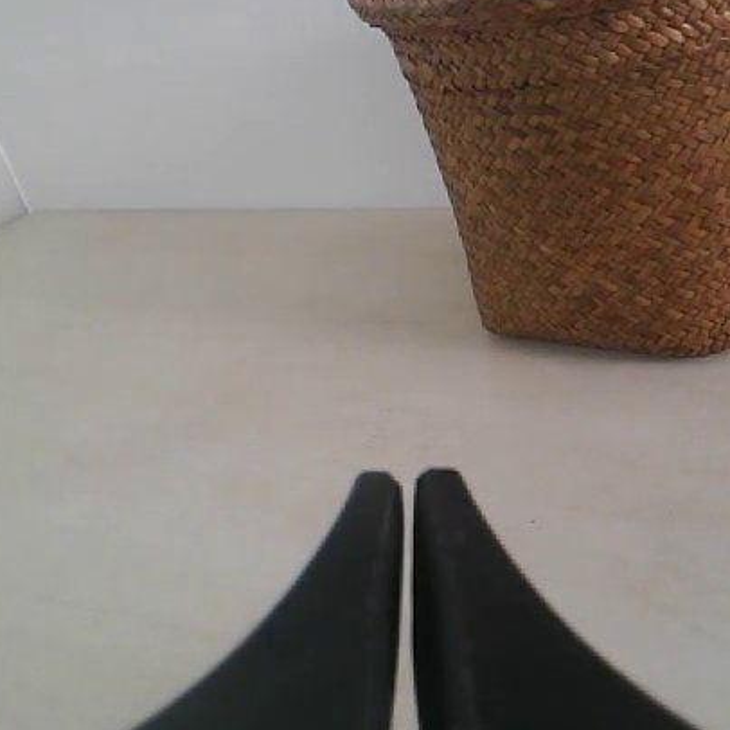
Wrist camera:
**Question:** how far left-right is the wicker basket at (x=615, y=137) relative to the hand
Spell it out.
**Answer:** ten centimetres right

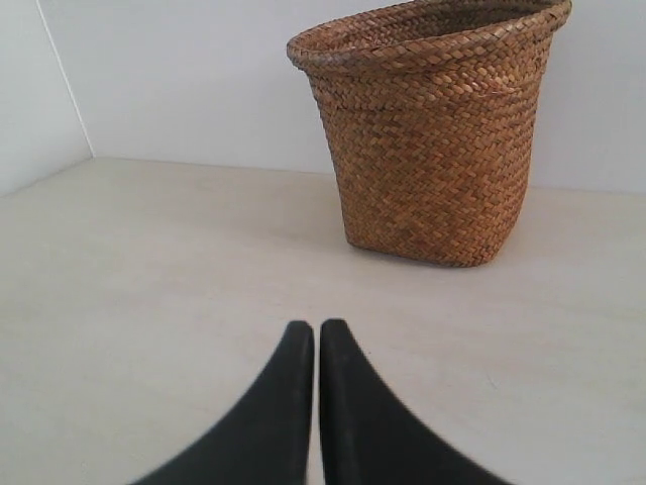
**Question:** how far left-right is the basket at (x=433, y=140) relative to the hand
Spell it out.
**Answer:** ten centimetres right

